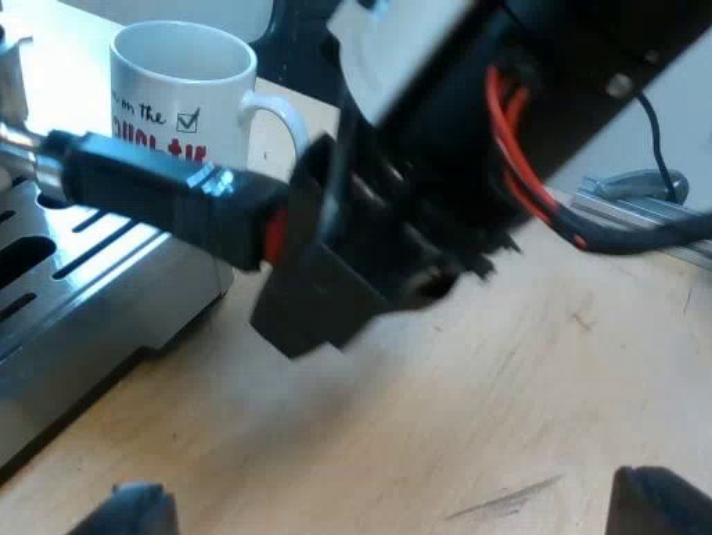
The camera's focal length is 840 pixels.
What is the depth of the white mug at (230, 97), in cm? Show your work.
Real size ≈ 10.2 cm
Edge pixels: (111, 77), (296, 109)
Apparent size = √((296 − 111)² + (109 − 77)²) = 188 px
Depth = focal length × real size ÷ apparent size = 840 × 10.2 ÷ 188 = 45.6 cm
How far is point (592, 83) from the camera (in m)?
0.204
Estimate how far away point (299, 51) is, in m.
1.154
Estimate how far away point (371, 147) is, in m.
0.217
